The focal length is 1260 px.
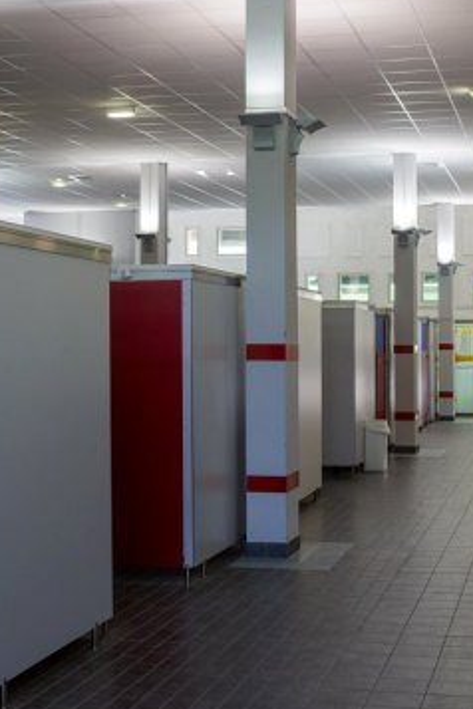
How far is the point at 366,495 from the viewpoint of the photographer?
1249 centimetres

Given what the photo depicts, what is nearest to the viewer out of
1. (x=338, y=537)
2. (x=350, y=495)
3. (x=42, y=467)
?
(x=42, y=467)

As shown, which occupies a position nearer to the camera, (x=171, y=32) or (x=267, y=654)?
(x=267, y=654)

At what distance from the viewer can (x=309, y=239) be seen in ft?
101

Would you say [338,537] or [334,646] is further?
[338,537]

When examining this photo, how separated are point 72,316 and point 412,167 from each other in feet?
42.5

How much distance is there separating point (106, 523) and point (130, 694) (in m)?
1.03

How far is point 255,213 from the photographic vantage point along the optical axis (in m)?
8.86

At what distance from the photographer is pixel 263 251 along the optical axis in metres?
8.88

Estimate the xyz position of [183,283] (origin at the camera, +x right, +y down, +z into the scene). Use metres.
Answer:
(-0.33, -0.45, 7.91)

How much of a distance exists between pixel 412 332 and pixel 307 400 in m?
6.27

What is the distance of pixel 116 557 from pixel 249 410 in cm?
146

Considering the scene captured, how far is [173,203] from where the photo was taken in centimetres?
2583

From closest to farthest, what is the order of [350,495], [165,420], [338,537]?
[165,420], [338,537], [350,495]

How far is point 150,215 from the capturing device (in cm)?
1892

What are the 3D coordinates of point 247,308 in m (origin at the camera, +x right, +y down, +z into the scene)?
(0.08, -0.32, 8.86)

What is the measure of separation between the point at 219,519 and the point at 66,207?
1728cm

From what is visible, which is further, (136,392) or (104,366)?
(136,392)

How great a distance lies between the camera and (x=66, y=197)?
2367cm

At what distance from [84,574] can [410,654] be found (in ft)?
5.18

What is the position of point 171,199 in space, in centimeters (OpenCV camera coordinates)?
(-129, -309, 2503)

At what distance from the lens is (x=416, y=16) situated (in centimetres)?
1041

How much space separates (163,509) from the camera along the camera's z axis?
7.98 m
